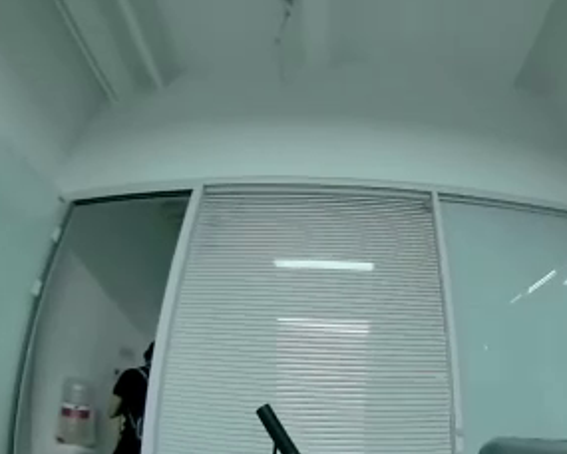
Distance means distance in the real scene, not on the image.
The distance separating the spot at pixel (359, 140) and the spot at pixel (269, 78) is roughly 0.92 m.
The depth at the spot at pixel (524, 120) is 1.81 m.
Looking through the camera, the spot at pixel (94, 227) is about 2.39 m away.
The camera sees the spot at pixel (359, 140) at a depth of 1.76 m.
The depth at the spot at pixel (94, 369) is 2.03 m.
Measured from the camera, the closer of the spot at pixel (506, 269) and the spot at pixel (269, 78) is the spot at pixel (506, 269).
